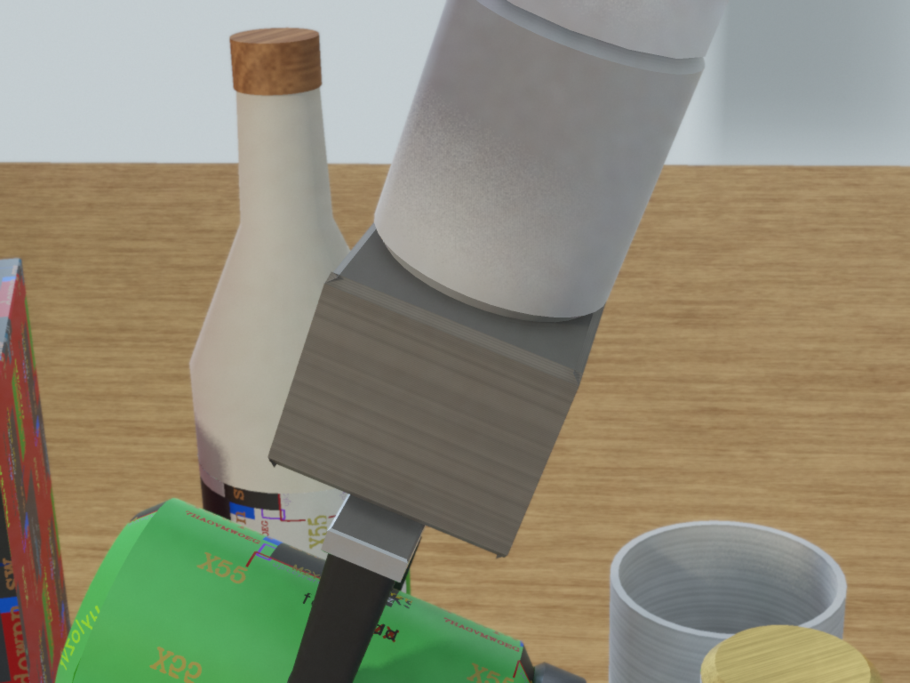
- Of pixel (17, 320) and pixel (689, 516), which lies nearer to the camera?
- Pixel (17, 320)
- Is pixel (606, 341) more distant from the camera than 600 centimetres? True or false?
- False
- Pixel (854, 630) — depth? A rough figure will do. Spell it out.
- Two hundred thirty-seven centimetres
